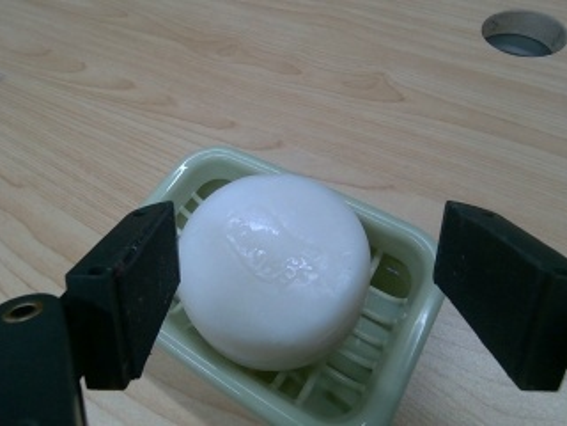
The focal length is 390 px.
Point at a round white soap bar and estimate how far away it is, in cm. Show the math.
Position in the image: (275, 252)
Opposite edges: (274, 176), (274, 370)
Span in pixels = 370 - 176 = 194 px
Real span ≈ 6.4 cm
Distance = focal length × real span / span in pixels = 390 × 6.4 / 194 = 12.9 cm
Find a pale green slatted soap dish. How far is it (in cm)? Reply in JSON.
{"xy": [346, 391], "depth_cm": 12.7}
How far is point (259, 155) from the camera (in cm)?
21.5
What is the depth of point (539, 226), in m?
0.17
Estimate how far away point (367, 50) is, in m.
0.25
